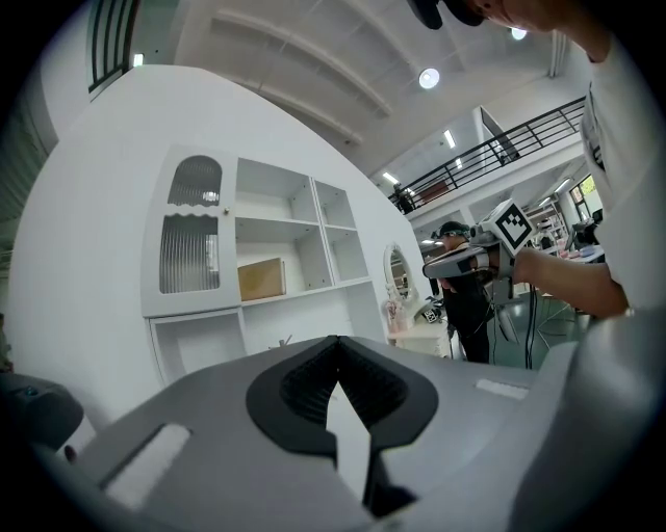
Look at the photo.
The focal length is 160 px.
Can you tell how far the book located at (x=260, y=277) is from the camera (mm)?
Its depth is about 607 mm.
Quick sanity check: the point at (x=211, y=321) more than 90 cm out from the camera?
no
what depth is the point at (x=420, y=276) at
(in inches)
Roughly 82.3 in from the viewpoint.
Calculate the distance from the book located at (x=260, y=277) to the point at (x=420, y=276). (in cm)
Around 214.9 cm, point to point.
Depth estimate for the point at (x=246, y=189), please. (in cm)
75.0 cm or so.
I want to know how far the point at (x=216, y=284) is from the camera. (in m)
It's about 0.404 m away.
